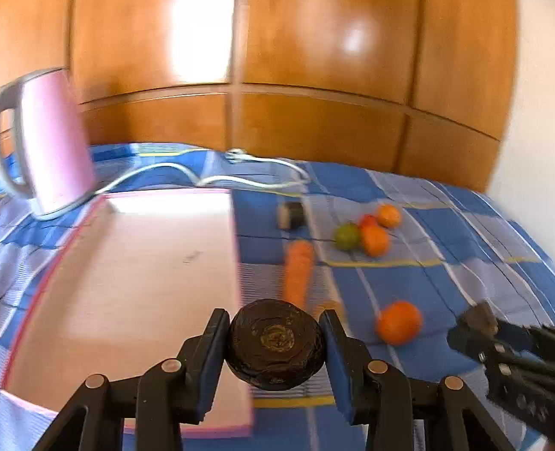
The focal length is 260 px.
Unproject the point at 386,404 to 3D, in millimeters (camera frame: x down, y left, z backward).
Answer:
(48, -30, -55)

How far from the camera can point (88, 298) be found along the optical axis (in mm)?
197

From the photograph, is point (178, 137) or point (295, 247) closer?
point (295, 247)

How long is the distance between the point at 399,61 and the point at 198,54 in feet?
1.370

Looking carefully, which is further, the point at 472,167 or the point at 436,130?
the point at 472,167

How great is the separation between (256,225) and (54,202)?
327mm

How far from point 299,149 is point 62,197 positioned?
464mm

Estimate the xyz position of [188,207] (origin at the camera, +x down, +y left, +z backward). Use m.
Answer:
(-0.026, 0.124, -0.352)

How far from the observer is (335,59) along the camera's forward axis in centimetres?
44.6

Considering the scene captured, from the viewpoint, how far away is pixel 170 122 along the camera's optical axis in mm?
485

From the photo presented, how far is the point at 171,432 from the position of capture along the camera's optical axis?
45mm

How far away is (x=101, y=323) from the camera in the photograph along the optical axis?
0.586ft

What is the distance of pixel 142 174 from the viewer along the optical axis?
0.444 m

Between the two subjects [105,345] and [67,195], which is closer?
[105,345]

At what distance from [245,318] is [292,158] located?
1.610 ft

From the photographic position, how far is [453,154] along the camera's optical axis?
572 mm

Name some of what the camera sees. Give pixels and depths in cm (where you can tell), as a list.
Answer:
- green fruit (347, 237): 30.0 cm
- pink kettle (49, 141)
- carrot (299, 272): 23.9 cm
- orange (398, 321): 18.5 cm
- pink-rimmed board (126, 291): 21.4 cm
- wooden wardrobe (276, 55): 43.6 cm

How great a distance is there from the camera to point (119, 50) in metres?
0.377
